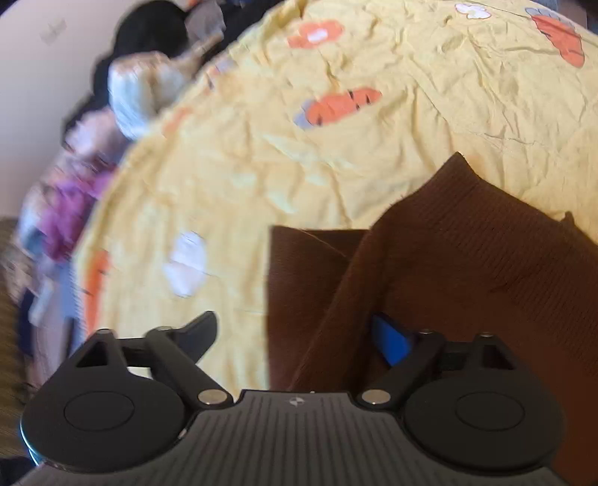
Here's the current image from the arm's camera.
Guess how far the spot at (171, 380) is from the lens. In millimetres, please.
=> Its depth is about 62 mm.
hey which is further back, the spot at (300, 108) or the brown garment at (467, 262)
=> The spot at (300, 108), I'd say.
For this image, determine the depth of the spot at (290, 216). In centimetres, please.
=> Estimated at 24.0 cm.
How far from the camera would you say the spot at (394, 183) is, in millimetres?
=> It's about 211 mm away.
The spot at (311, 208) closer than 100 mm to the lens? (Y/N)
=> N
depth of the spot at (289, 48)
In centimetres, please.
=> Around 34.3 cm.
